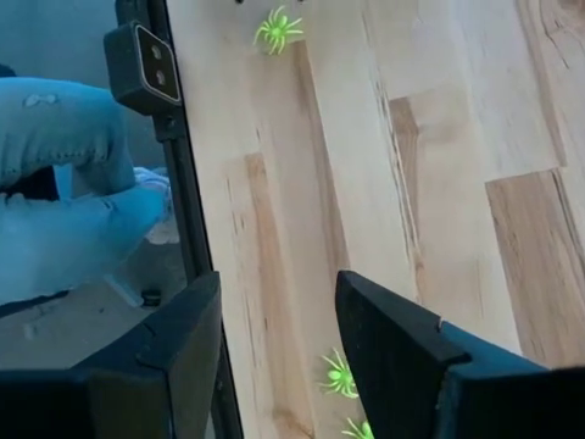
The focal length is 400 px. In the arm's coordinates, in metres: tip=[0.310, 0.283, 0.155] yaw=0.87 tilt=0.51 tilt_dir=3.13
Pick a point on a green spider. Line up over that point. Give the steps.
Green spider: at (278, 29)
Going straight down, the gripper lands at: (344, 254)
Error right in the picture: about -0.045 m
Error up in the picture: about 0.156 m
Picture right, in the arm's axes = (cos(yaw), sin(yaw)) = (cos(0.87), sin(0.87)) = (0.645, 0.764)
Picture up, in the arm's axes = (-sin(yaw), cos(yaw)) = (-0.764, 0.645)
Move = error right * picture right + error up * picture up = -0.045 * (0.645, 0.764) + 0.156 * (-0.764, 0.645) = (-0.148, 0.066) m
Goal = tip + move = (0.310, 0.283) + (-0.148, 0.066) = (0.162, 0.349) m
Distance to move = sqrt((-0.148)^2 + 0.066^2) = 0.162 m
Lined up to begin with (within 0.02 m)? 0.162 >= 0.02, so no
